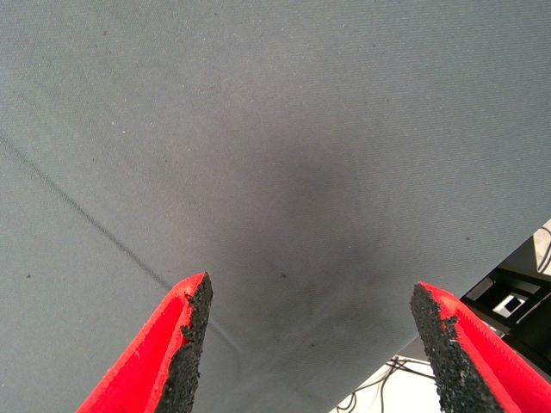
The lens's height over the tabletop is 7 inches.
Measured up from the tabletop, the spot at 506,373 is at 4 inches.
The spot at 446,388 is 4 inches above the tabletop.
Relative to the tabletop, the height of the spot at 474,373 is 4 inches.
